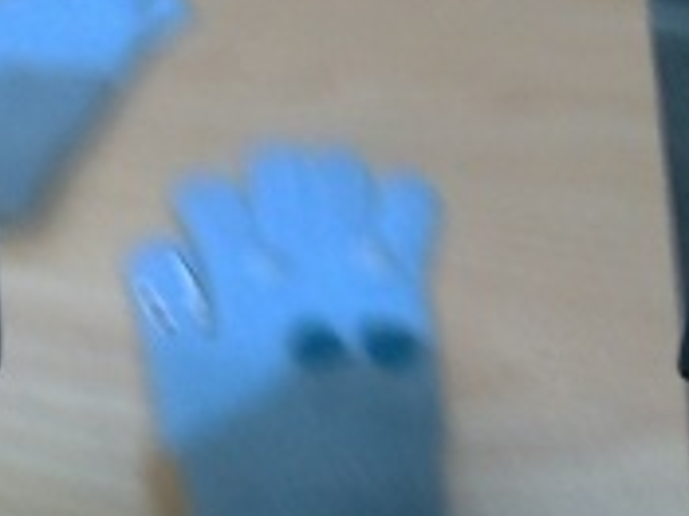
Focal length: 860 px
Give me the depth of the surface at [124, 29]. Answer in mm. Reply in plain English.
From the viewpoint of this photo, the surface at [124, 29] is 285 mm away.
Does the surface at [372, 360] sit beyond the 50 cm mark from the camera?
no
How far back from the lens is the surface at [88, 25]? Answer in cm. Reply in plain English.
The depth of the surface at [88, 25] is 28.7 cm.
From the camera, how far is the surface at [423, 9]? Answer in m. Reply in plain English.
The surface at [423, 9] lies at roughly 0.317 m from the camera.
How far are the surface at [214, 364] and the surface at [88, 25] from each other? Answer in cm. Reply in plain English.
The surface at [88, 25] lies at a distance from the surface at [214, 364] of about 14.0 cm.
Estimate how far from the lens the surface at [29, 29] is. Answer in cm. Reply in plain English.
The surface at [29, 29] has a depth from the camera of 28.8 cm.
